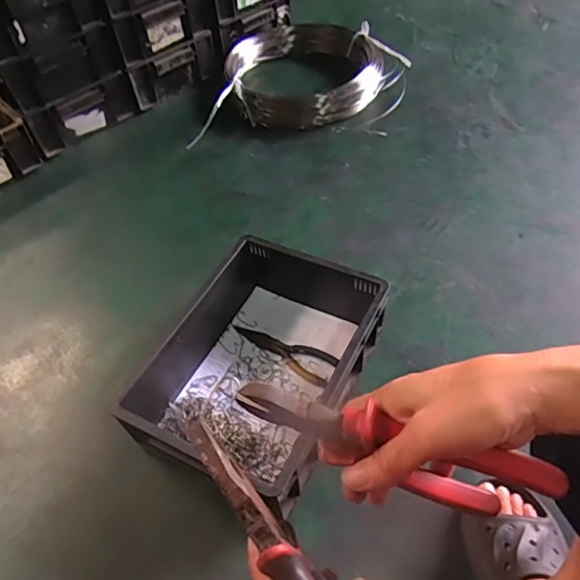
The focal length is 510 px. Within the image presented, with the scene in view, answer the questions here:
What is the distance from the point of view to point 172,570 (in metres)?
0.61

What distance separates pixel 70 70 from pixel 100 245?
0.41 meters

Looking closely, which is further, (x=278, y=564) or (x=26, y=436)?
(x=26, y=436)

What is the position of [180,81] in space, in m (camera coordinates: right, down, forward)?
(-0.272, -0.514, 1.263)

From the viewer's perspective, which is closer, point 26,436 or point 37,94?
point 26,436

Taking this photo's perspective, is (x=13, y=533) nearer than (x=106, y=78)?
Yes

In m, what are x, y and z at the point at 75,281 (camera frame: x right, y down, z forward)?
(-0.392, -0.016, 0.935)

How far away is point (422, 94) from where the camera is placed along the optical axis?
1.22m

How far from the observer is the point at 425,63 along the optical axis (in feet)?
4.33

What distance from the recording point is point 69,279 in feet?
3.08

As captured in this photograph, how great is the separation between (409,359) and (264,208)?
425mm

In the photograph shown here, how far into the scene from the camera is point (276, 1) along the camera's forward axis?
4.455 feet

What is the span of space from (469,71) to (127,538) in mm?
1251

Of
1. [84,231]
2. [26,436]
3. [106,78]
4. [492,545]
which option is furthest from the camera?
[106,78]

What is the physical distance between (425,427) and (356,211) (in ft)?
2.51

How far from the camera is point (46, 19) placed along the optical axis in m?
1.00

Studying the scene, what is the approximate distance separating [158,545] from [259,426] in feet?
0.63

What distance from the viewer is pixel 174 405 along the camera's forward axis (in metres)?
0.74

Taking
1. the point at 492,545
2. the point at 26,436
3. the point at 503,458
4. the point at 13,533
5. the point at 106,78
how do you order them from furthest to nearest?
the point at 106,78
the point at 26,436
the point at 13,533
the point at 492,545
the point at 503,458

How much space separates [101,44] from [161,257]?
514mm

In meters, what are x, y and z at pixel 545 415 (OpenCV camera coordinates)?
(0.125, 0.062, 0.250)

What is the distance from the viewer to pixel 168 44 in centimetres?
121.3

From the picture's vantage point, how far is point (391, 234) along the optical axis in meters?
0.94
